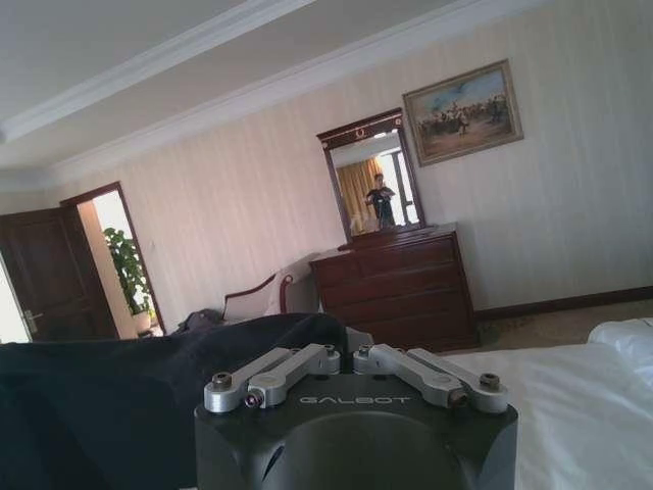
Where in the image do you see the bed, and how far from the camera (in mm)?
(582,399), 1095 mm

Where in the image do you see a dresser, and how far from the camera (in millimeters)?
(398, 287), 3059 millimeters

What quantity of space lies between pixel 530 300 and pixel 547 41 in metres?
1.958

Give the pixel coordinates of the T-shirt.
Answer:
(123, 399)

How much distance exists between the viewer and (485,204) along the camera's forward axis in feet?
10.509

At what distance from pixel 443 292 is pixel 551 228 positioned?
101.6 cm

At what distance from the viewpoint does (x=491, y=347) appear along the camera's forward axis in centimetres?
284.8

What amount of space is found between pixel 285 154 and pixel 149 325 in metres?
3.367

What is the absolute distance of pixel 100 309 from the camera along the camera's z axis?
4.737 metres

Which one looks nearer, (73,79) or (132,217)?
(73,79)

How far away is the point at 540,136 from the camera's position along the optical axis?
2990 millimetres

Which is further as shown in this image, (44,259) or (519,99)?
(44,259)

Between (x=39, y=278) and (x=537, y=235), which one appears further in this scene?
(x=39, y=278)

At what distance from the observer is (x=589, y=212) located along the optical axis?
117.60 inches

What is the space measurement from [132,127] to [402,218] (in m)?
2.732

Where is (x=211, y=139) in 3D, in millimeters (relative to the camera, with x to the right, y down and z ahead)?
(-1063, -1052, 3849)

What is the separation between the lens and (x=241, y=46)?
2752 mm

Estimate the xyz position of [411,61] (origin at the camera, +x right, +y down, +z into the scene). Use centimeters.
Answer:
(71.6, -148.8, 317.0)

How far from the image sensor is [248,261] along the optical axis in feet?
13.063

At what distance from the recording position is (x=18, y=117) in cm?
320.9
